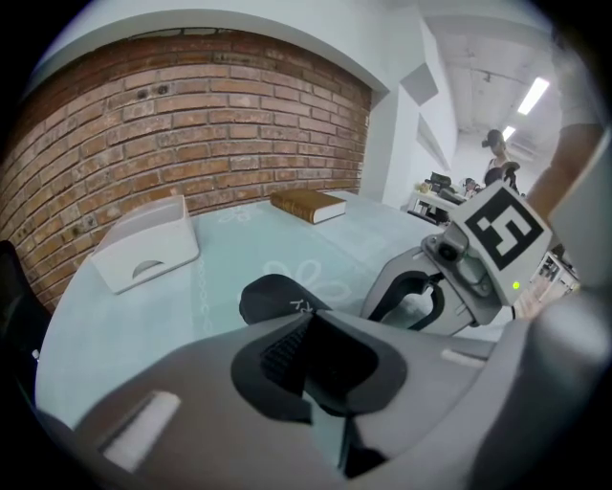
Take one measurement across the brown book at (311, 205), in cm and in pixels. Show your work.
Physical size: about 23.7 cm
Edges: (272, 193), (339, 215)
Apparent size = sqrt((339 - 272)^2 + (215 - 193)^2) = 71 px
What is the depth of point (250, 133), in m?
0.44
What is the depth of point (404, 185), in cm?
94.2
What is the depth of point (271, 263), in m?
0.25
